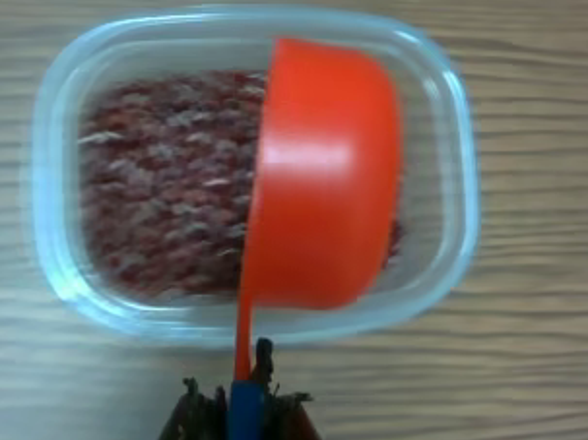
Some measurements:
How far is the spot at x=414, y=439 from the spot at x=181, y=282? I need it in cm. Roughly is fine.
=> 14 cm.
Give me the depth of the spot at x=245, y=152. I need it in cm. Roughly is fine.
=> 25 cm.
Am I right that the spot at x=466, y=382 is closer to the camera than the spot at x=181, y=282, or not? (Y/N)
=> N.
